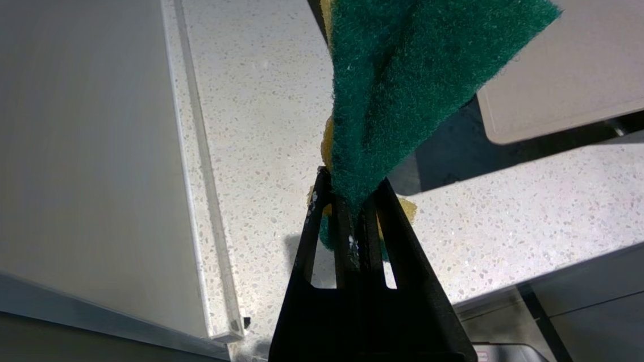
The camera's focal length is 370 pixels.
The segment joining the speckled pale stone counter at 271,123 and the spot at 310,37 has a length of 13.7 cm.
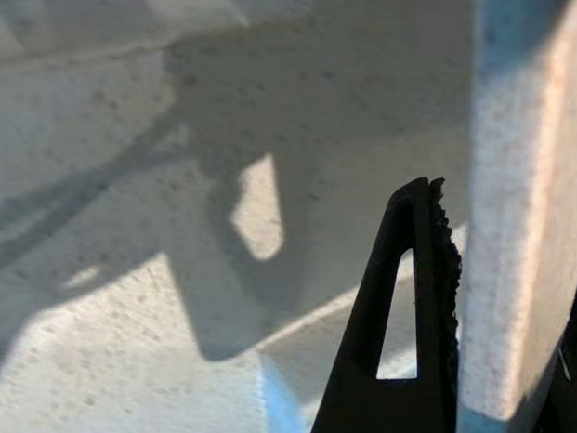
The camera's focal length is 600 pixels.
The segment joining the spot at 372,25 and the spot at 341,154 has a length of 5.2 cm.
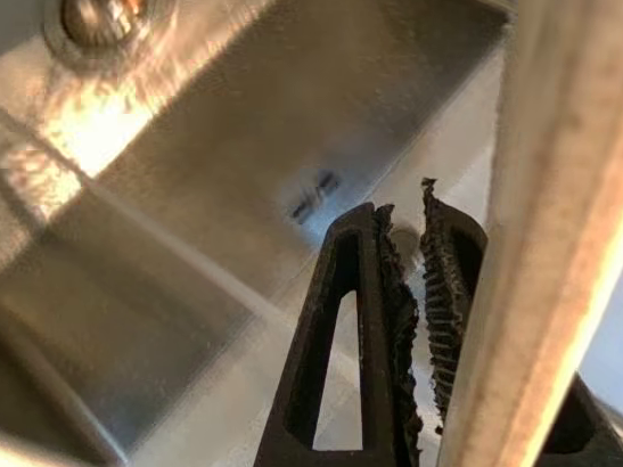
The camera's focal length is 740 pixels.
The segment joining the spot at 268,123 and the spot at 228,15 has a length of 10.9 cm.
